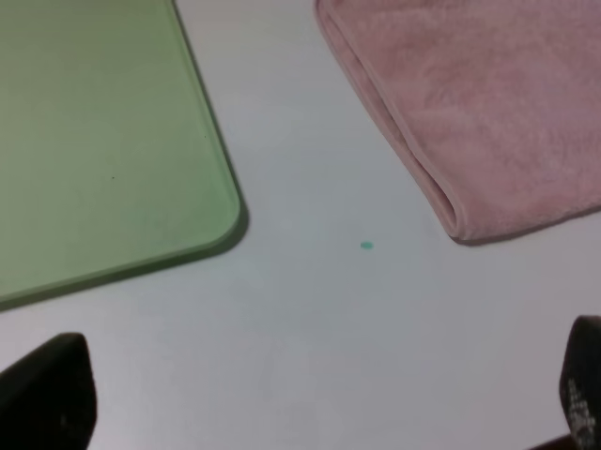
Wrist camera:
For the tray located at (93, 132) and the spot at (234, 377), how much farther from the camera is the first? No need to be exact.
Roughly 98 mm.
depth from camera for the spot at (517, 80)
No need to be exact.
The depth is 461 mm.
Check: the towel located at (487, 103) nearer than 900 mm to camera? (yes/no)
Yes.
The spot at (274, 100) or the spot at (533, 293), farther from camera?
That's the spot at (274, 100).
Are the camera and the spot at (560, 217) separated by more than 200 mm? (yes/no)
Yes.
